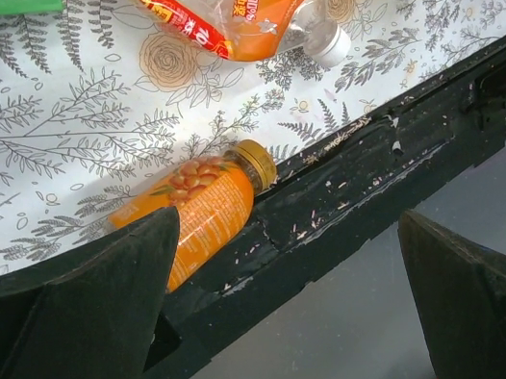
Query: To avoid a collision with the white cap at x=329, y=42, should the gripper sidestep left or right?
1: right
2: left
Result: 2
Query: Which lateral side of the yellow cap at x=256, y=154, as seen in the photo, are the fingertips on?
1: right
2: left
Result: 1
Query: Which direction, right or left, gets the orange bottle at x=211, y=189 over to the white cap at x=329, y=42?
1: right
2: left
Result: 1
